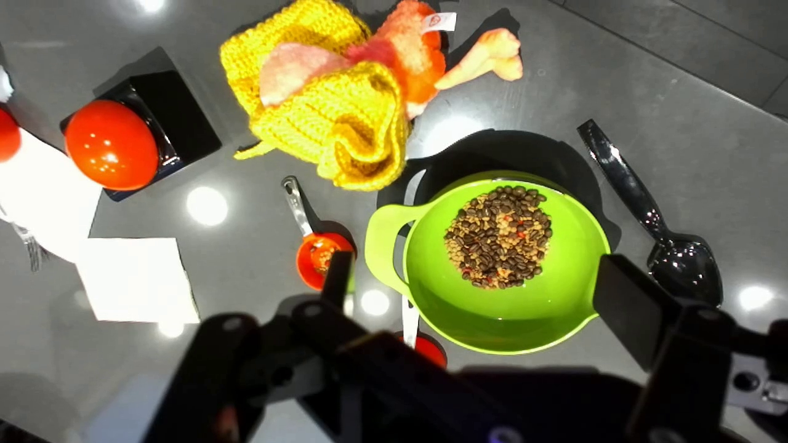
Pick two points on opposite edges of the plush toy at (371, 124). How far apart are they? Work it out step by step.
Actual span: about 13.1 cm
Endpoints: (371, 35), (371, 190)
Span in pixels = 190 - 35 = 155 px
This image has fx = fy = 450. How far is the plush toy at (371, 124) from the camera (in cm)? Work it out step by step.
Distance from the camera = focal length * actual span / span in pixels = 450 * 13.1 / 155 = 38.0 cm
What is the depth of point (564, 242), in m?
0.47
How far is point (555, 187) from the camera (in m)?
0.39
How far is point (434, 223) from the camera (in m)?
0.47
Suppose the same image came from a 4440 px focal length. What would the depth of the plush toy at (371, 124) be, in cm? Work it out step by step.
Distance from the camera = focal length * actual span / span in pixels = 4440 * 13.1 / 155 = 375.3 cm
